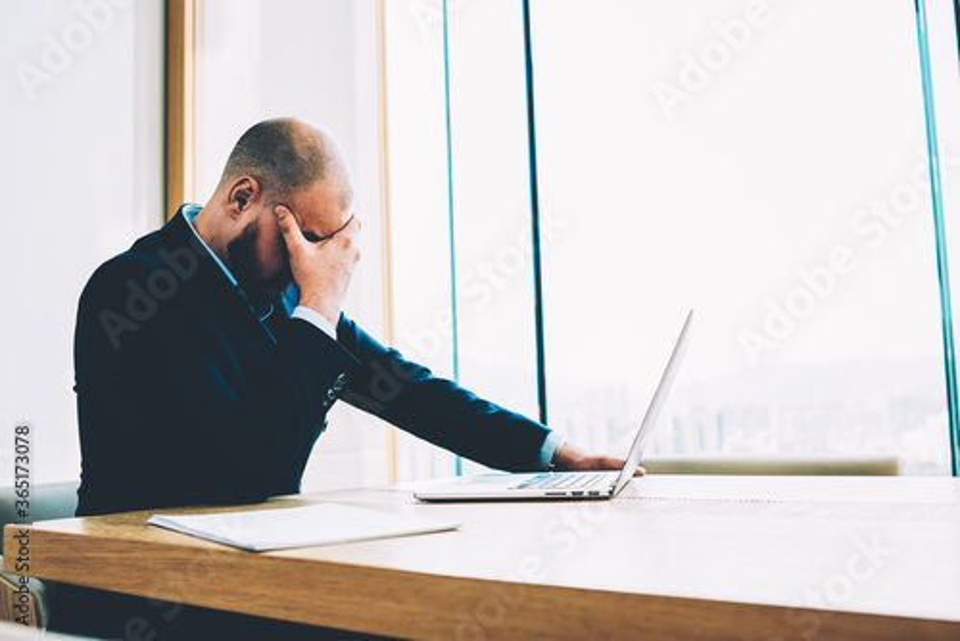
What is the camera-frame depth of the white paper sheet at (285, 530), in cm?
84.9
